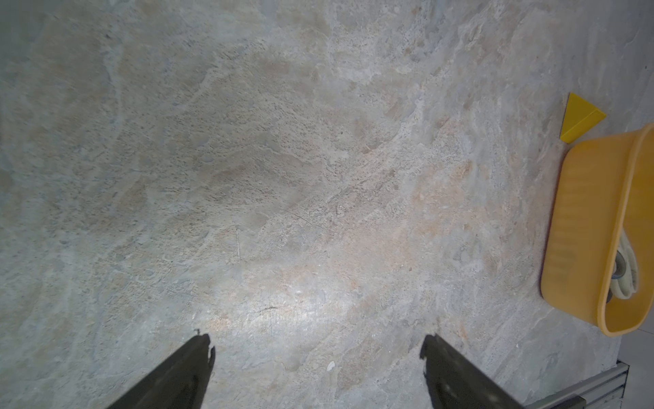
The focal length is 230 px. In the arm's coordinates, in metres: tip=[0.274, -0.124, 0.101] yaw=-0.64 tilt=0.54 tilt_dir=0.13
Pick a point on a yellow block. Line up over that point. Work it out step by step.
Yellow block: pixel (584, 115)
Spot straight below the gripper: (272, 272)
Gap right in the picture ≈ 0.402 m
Gap up in the picture ≈ 0.146 m
Picture right, in the arm's axes = (cos(yaw), sin(yaw)) = (cos(-0.64), sin(-0.64)) = (0.802, -0.597)
Picture up, in the arm's axes = (-sin(yaw), cos(yaw)) = (0.597, 0.802)
Move = gap right × picture right + gap up × picture up = 0.402 × (0.802, -0.597) + 0.146 × (0.597, 0.802) = (0.410, -0.123) m
Goal = tip + move = (0.274, -0.124) + (0.410, -0.123) = (0.684, -0.247) m
Distance to move = √(0.410² + (-0.123)²) = 0.428 m
Lined up to begin with (within 0.02 m)? 0.428 ≥ 0.02, so no
